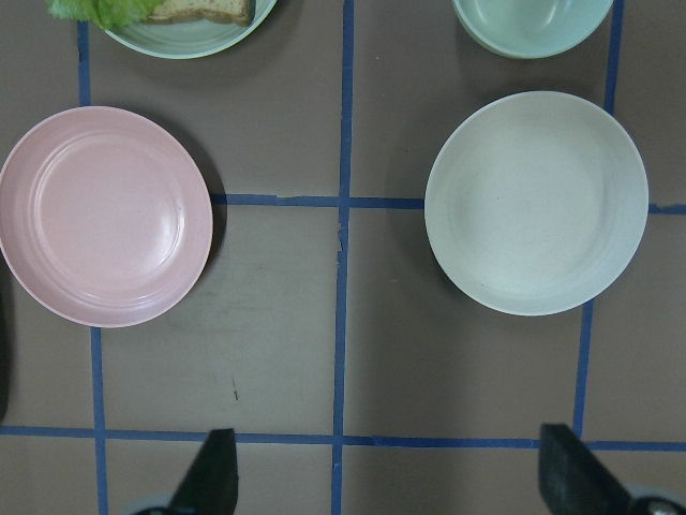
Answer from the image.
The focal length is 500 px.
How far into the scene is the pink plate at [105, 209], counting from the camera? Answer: Roughly 0.475 metres.
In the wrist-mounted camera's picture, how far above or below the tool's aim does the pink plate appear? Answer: 0.069 metres up.
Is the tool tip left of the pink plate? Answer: No.
